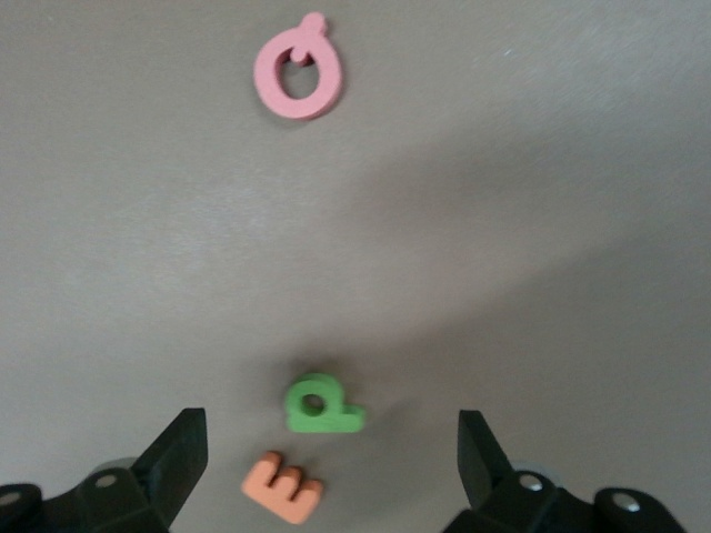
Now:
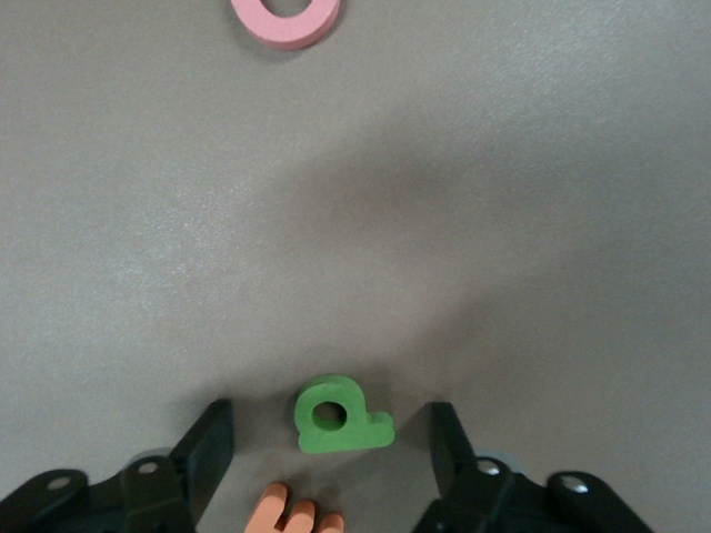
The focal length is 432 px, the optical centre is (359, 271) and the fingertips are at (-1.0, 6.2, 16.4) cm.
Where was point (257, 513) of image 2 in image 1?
[253, 473]
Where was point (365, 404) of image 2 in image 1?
[343, 398]
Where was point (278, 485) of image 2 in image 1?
[270, 453]
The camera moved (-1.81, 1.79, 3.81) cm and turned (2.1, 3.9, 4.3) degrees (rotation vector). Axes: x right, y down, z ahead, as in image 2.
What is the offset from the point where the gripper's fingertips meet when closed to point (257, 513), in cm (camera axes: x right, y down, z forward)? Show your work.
Same point in image 1: (253, 473)
Lens distortion: small
With the camera's turn undone = (253, 473) rotated by (-2.1, -3.9, -4.3) degrees = (236, 505)
Disparity in x = 236 − 257 = -21 px
Pixels from centre = 236 − 359 = -123 px
Depth = (focal length × move right − pixels from centre × move ahead) ÷ disparity = (432 × (-1.81) − (-123) × 3.81) ÷ (-21) = (-781.92 − (-468.63)) ÷ (-21) = -313.29 ÷ (-21) = 14.9 cm
Right of the camera ≈ -3.6 cm
Down from the camera ≈ 8.5 cm
Offset = (right, down, depth) − fingertips = (-3.6, 8.5, 14.9) − (-1.0, 6.2, 16.4) = (-2.6, 2.3, -1.5) cm
Is that point where the fingertips would close? no
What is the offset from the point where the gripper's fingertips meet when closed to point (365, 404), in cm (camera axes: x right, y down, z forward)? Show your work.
Same point in image 1: (343, 398)
Lens distortion: small
With the camera's turn undone = (343, 398) rotated by (-2.1, -3.9, -4.3) degrees = (323, 418)
Disparity in x = 323 − 365 = -42 px
Pixels from centre = 323 − 359 = -36 px
Depth = (focal length × move right − pixels from centre × move ahead) ÷ disparity = (432 × (-1.81) − (-36) × 3.81) ÷ (-42) = (-781.92 − (-137.16)) ÷ (-42) = -644.76 ÷ (-42) = 15.4 cm
Right of the camera = (x − centre x) × depth ÷ focal length = (365 − 359) × 15.4 ÷ 432 = 0.2 cm
Down from the camera = (y − centre y) × depth ÷ focal length = (404 − 271) × 15.4 ÷ 432 = 4.7 cm
Offset = (right, down, depth) − fingertips = (0.2, 4.7, 15.4) − (-1.0, 6.2, 16.4) = (1.2, -1.5, -1.0) cm
Is that point where the fingertips would close? maybe
